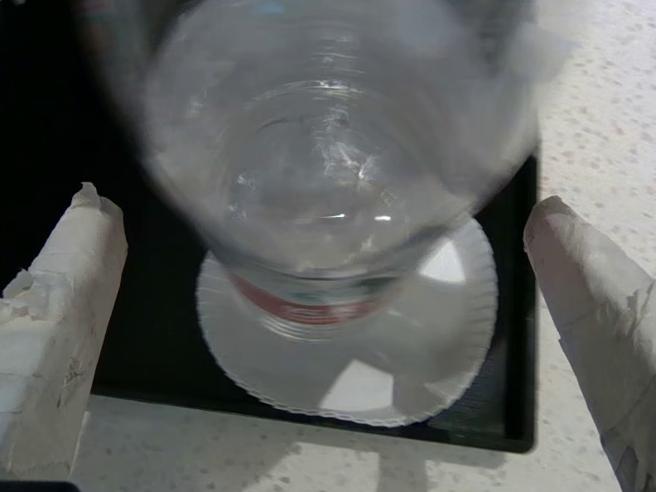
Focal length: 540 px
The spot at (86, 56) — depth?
It's about 19 centimeters away.
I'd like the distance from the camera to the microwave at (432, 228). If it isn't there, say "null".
null
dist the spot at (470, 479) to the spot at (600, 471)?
approx 4 centimeters
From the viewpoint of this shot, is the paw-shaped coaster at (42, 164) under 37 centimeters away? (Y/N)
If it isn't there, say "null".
null
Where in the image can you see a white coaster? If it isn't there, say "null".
(364, 369)
